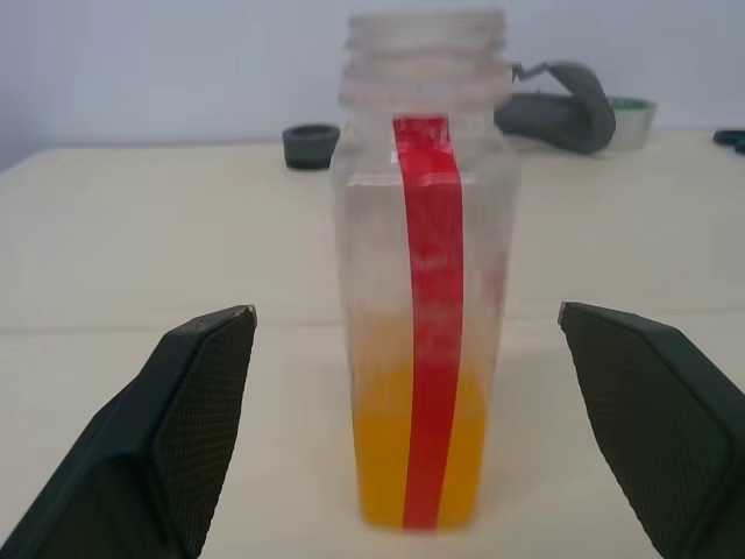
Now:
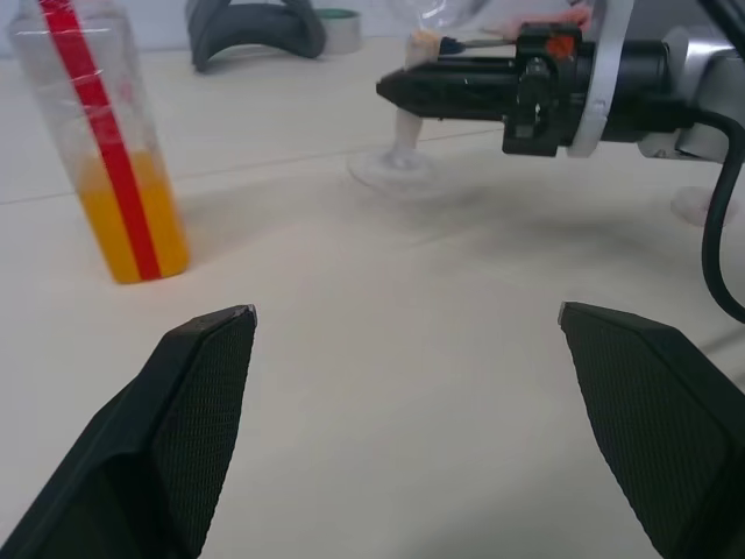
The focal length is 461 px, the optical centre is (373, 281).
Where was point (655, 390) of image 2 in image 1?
on the gripper
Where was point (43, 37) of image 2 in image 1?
[390, 191]
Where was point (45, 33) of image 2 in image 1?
[395, 185]
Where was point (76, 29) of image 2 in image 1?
[449, 178]
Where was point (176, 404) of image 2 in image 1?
on the gripper
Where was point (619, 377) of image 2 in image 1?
on the gripper
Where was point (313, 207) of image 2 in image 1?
hidden
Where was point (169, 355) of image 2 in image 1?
on the gripper
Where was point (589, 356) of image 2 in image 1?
on the gripper
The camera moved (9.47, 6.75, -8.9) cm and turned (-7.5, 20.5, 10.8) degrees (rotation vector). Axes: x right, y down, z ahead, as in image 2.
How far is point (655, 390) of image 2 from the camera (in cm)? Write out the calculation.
Match in image 1: it moves with the camera, so can't triangulate
Estimated depth ≈ 7.1 cm
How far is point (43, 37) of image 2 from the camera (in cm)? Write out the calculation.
Match in image 1: (390, 191)
Lens distortion: small
With the camera's turn undone = (390, 191) rotated by (7.5, -20.5, -10.8) degrees = (192, 133)
Disparity in x = 192 - 43 = 149 px
Pixels from centre = 192 - 373 = -181 px
Depth = (focal length * move right - pixels from centre * move ahead) / disparity = (461 * 9.47 - (-181) * (-8.9)) / 149 = (4365.67 - 1610.9) / 149 = 2754.77 / 149 = 18.5 cm
